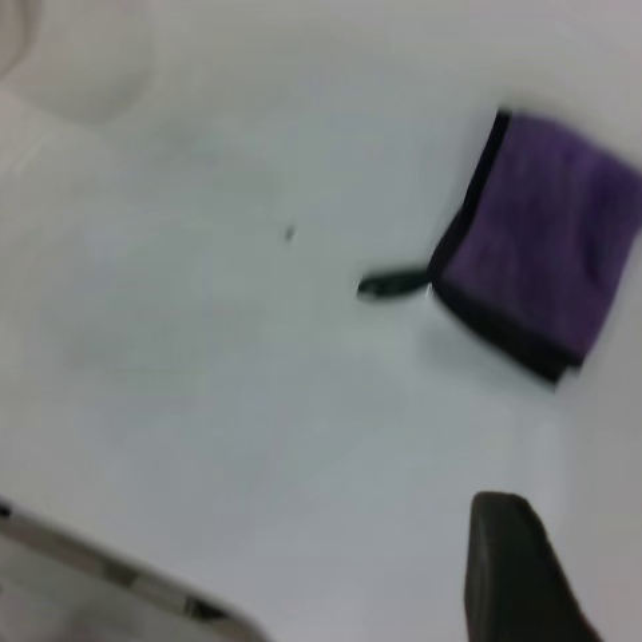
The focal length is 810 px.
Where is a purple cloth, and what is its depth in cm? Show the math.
Location: (563, 207)
Edges: (509, 319), (592, 145)
Size in the image = sqrt((592 - 509)^2 + (319 - 145)^2) = 193 px
Real size ≈ 10.4 cm
Depth = focal length * real size / size in the image = 810 * 10.4 / 193 = 43.6 cm
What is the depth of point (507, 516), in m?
0.114
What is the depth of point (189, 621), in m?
0.531
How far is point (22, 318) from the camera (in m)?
0.536
